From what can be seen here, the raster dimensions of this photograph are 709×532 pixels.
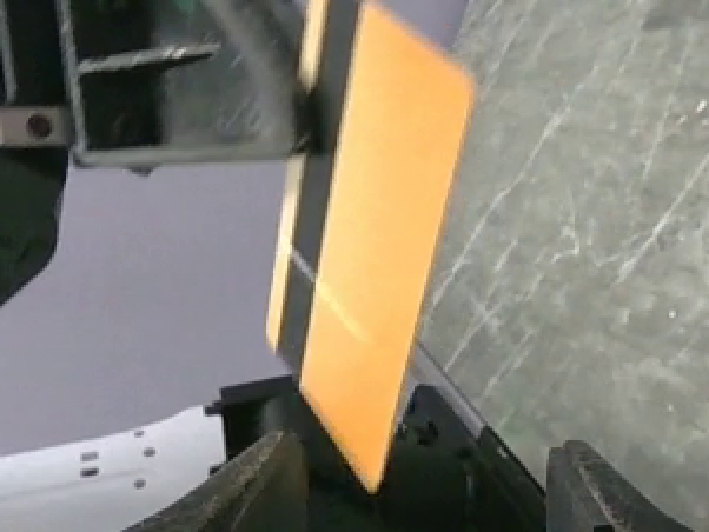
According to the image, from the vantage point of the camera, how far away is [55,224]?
33.6cm

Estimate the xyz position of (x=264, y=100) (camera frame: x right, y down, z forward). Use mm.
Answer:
(-17, -31, 184)

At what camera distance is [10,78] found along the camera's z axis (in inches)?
9.62

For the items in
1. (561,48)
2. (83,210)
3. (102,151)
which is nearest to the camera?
(102,151)

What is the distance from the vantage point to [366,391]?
0.575ft

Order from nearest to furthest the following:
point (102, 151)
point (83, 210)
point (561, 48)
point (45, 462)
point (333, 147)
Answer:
point (333, 147), point (102, 151), point (45, 462), point (561, 48), point (83, 210)

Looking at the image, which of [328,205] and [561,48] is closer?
[328,205]

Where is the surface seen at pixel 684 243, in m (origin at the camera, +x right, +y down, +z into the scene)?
(0.155, -0.011, 0.423)

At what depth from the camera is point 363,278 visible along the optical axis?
172mm

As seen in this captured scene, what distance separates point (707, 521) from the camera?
0.367 meters

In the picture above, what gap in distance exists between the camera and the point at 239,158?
19.5cm

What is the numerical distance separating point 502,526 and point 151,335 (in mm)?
380

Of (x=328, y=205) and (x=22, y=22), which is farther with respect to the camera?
(x=22, y=22)

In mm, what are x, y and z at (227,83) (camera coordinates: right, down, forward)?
(-25, -37, 196)

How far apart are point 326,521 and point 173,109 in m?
0.283

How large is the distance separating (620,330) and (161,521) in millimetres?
376

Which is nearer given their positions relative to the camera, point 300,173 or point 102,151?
point 300,173

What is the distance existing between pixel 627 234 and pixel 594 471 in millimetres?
366

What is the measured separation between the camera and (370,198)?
168 mm

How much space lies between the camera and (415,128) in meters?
0.157

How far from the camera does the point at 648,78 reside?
481 mm

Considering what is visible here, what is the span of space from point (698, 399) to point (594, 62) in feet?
0.742

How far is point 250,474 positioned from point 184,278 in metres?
0.644
